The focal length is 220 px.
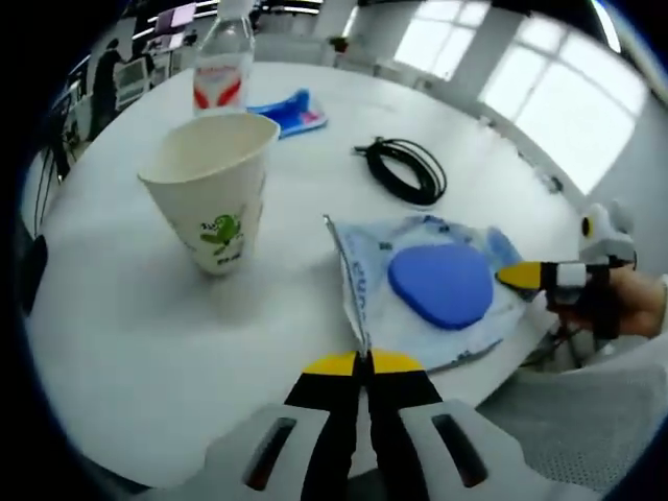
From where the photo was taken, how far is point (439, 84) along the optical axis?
2.339 metres

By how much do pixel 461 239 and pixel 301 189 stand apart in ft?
0.538

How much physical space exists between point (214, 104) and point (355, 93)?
489 millimetres

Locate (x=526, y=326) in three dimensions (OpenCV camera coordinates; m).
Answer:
(0.188, 0.076, 0.183)

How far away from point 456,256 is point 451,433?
160mm

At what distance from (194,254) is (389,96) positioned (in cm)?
74.2

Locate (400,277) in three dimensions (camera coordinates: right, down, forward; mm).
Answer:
(31, 14, 153)

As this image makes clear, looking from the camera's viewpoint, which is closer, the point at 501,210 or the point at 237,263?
the point at 237,263

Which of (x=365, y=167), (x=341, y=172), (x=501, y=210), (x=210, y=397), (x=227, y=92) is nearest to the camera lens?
(x=210, y=397)

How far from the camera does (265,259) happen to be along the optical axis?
14.3cm

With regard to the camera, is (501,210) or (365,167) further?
(501,210)

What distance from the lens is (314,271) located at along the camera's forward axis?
5.86 inches

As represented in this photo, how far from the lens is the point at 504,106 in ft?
5.475

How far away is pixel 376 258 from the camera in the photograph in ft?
0.521

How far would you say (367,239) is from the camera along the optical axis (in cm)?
16.3

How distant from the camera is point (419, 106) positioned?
0.627 meters

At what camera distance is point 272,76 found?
443mm

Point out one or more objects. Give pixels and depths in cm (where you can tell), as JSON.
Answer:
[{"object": "water bottle", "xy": [222, 68]}, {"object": "coiled black cable", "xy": [407, 167]}, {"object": "blue packet", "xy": [289, 113], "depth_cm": 25.2}, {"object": "paper cup", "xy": [214, 188], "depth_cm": 6.9}, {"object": "white table", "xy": [146, 344]}, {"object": "clear plastic bag", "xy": [376, 297]}]
